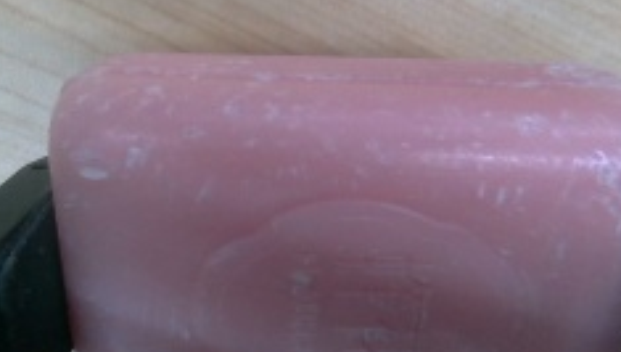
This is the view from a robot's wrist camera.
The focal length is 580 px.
Give me the depth of the spot at [120, 51]. Spell it out.
=> Four inches.
Does the pink soap bar at pixel [360, 239] lie beyond 4 inches of the camera? Yes or no?
=> No.
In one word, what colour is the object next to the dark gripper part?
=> Pink
Guess how far the spot at [77, 234] is from the lens. Spell it out.
=> Three inches.
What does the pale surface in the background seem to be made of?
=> Light-coloured wood
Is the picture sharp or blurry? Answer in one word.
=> Blurry
distance camera the spot at [292, 250]
Spell it out.
=> Three inches.
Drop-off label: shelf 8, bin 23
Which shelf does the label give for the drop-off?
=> The label gives shelf 8.
